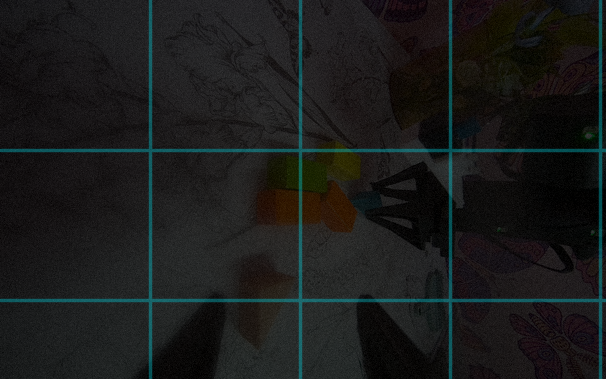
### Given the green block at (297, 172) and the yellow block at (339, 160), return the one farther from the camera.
the yellow block

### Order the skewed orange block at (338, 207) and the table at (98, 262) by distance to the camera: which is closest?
the table

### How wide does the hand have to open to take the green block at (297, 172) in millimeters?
~29 mm

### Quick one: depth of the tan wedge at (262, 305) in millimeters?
~165 mm

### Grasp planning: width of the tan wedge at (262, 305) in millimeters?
~36 mm

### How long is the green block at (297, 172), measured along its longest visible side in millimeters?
~65 mm

